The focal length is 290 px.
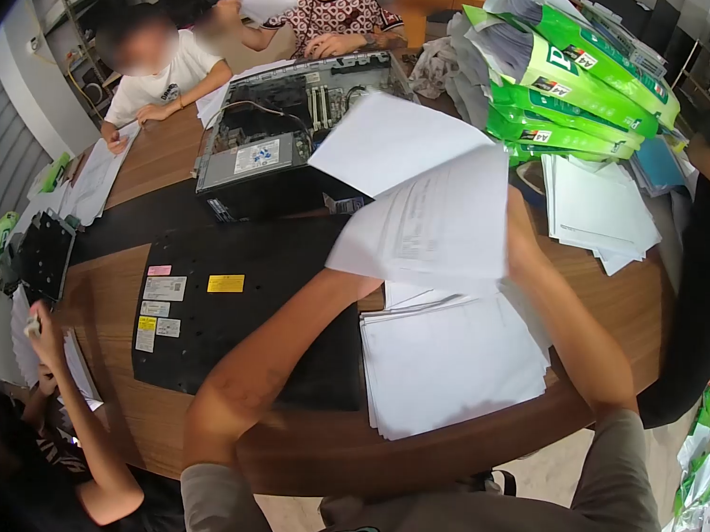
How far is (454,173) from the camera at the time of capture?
0.861 ft

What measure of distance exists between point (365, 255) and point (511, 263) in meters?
0.167

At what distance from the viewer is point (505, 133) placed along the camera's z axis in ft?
1.281

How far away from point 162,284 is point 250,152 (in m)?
0.253

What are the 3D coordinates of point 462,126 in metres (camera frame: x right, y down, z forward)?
(0.132, -0.176, 0.316)

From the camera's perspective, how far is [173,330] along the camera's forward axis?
36.2 centimetres

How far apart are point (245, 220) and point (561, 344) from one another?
1.567 feet

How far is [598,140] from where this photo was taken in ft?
1.165

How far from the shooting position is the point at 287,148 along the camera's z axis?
0.388 metres

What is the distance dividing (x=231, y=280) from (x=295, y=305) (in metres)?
0.138

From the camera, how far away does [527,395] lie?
299 mm

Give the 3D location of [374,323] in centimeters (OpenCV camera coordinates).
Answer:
(2.3, 7.3, 36.1)

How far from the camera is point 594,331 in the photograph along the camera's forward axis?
23.9 centimetres

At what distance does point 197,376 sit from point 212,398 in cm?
10.1

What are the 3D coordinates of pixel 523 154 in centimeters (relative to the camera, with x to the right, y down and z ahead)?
(29.3, -19.7, 42.0)

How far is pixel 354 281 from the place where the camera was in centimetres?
31.9

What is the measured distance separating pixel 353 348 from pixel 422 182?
8.56 inches

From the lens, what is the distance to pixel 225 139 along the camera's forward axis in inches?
19.63
